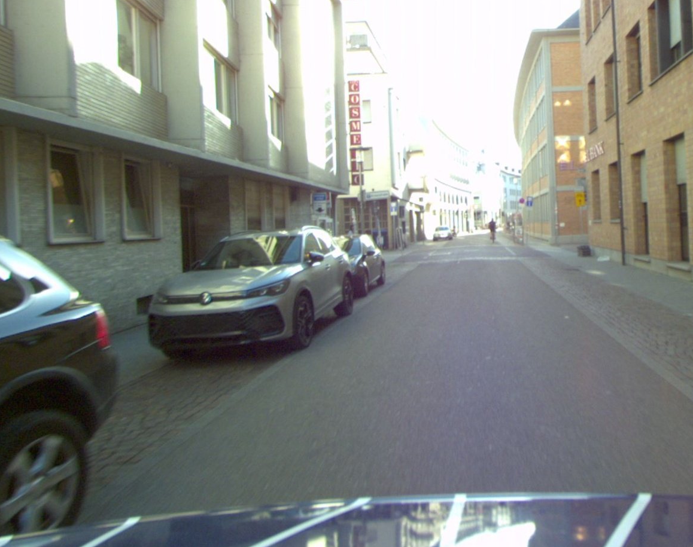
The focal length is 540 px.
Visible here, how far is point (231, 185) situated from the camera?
1470 cm

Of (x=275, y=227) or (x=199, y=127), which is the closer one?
(x=199, y=127)

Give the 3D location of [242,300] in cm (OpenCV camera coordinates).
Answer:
(-113, 29, 691)

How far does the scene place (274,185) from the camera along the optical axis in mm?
16602

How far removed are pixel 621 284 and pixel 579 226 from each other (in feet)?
68.2

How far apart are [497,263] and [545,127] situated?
60.8ft

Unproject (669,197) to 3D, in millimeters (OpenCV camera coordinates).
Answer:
(8331, -1907, 12508)

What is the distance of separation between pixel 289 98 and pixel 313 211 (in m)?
3.81

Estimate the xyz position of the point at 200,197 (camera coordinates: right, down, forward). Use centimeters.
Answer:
(-343, -196, 1461)

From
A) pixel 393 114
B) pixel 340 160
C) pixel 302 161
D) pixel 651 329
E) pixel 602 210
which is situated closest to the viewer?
pixel 651 329

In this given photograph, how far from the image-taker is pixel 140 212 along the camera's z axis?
11395mm

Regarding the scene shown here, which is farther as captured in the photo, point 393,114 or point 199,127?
point 393,114

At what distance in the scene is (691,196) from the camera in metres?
10.9

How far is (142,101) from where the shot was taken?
10.4 meters

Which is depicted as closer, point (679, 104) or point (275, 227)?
point (679, 104)

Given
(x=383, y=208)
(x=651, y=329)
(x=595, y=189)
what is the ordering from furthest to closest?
(x=383, y=208) → (x=595, y=189) → (x=651, y=329)

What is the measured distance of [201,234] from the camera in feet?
48.1

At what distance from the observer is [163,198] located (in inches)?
457

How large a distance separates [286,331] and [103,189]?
184 inches

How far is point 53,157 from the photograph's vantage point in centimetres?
917

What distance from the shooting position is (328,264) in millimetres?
9352

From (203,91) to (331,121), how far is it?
33.3ft

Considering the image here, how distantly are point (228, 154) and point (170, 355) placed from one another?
7638mm
